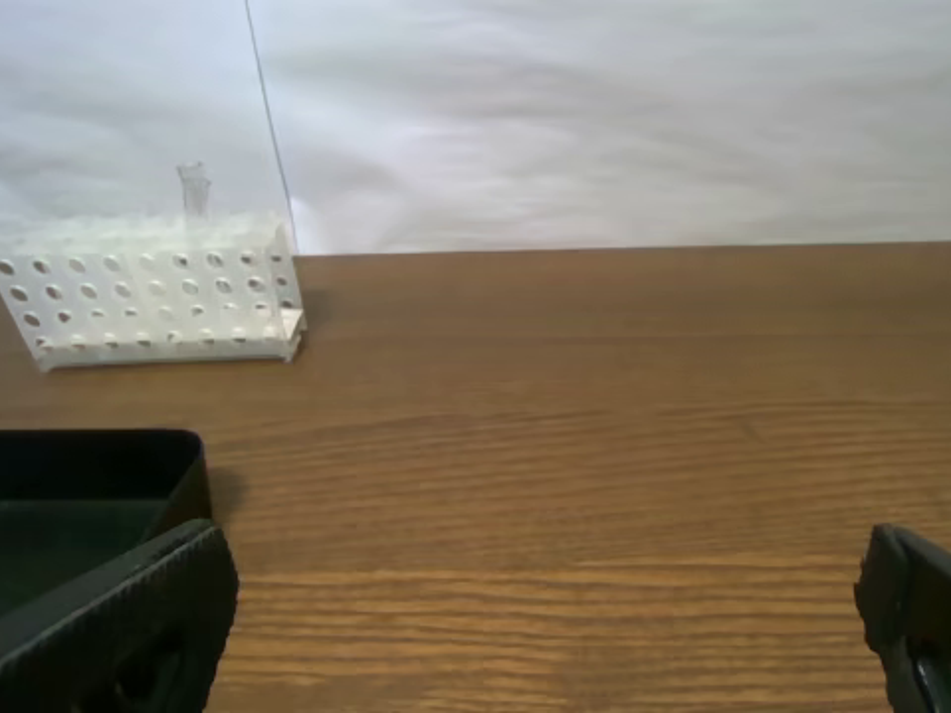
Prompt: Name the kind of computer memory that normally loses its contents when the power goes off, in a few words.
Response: Volatile memory, such as RAM

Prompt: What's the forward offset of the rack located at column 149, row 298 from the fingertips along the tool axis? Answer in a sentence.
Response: I'd say 33.6 centimetres.

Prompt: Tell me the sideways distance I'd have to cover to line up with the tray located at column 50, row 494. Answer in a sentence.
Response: That's 26.9 centimetres left.

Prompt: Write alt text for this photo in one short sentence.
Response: A perforated rack and a dark open container sit on the left side of a mostly empty table.

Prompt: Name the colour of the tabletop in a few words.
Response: Brown, with darker grain lines

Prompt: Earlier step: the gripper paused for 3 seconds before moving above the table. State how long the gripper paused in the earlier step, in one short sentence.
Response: The gripper paused for 3 seconds.

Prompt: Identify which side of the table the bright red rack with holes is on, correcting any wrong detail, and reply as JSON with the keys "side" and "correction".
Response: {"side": "left", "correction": "The rack is white, not bright red."}

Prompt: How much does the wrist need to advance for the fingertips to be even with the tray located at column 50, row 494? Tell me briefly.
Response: Close to 19.3 centimetres.

